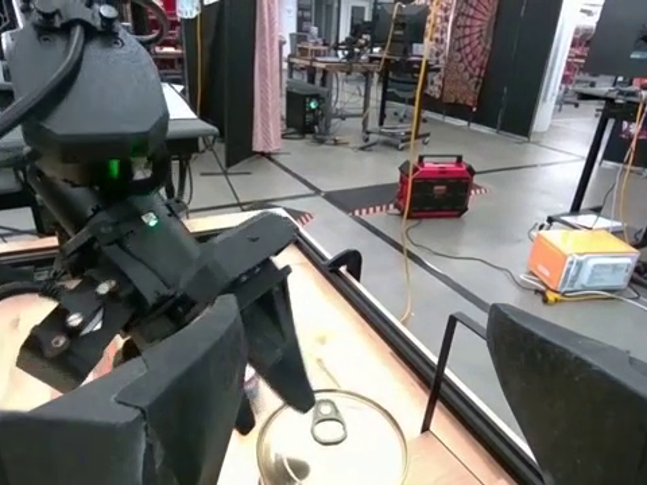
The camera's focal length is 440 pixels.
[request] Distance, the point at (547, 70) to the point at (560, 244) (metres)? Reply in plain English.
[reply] Going straight from the point at (547, 70) to the point at (560, 244) covers 3.659 m.
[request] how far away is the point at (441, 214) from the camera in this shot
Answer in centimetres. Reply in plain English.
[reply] The point at (441, 214) is at a depth of 318.7 cm.
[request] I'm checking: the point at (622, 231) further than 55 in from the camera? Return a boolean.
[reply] True
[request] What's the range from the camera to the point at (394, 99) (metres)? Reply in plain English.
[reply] The z-distance from the camera to the point at (394, 99) is 5.130 m.
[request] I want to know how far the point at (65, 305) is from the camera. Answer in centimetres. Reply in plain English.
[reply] The point at (65, 305) has a depth from the camera of 20.1 cm.
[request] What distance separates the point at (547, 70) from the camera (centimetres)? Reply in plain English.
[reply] Along the camera's viewing axis, the point at (547, 70) is 506.3 cm out.
